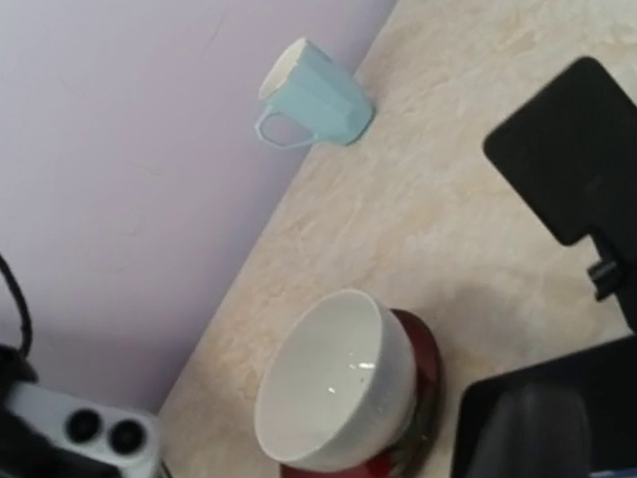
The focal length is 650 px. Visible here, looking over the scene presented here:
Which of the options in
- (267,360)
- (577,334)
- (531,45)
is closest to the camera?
(577,334)

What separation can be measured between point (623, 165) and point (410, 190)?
298mm

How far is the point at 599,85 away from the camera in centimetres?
27.5

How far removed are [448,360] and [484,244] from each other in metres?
0.088

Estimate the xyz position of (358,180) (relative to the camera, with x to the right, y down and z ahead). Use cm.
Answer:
(4.2, -6.0, 67.2)

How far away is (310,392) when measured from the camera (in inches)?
17.53

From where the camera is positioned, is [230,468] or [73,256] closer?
[230,468]

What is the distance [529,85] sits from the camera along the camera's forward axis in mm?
510

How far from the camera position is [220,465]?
584mm

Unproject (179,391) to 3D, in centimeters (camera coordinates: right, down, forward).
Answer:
(-16.6, 18.2, 76.0)

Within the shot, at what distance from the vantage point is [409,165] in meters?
0.604

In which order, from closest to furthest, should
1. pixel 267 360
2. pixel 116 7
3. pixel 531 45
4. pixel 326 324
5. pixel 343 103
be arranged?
pixel 326 324, pixel 531 45, pixel 267 360, pixel 343 103, pixel 116 7

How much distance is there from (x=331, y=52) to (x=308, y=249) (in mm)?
338

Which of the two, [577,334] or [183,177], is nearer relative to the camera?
[577,334]

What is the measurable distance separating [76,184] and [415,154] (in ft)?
1.358

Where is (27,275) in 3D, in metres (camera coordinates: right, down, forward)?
(-0.350, 0.043, 0.746)

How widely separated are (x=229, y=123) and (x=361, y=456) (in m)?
0.556

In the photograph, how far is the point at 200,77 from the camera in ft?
2.667

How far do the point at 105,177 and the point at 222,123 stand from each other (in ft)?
0.539

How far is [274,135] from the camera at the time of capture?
0.857 meters

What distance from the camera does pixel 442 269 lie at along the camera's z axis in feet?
1.573

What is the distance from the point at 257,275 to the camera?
758mm

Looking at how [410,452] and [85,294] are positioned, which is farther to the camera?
[85,294]
